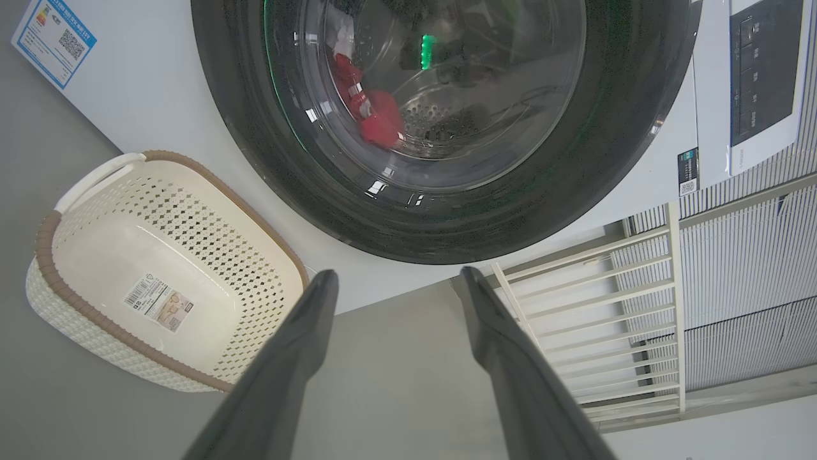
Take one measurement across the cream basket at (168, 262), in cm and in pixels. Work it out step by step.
Physical size: about 25.1 cm
Edges: (97, 355), (228, 187)
Size in pixels = sqrt((228 - 97)^2 + (355 - 187)^2) = 213 px
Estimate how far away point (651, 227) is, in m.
1.376
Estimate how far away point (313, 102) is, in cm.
39.6
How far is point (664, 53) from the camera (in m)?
0.285
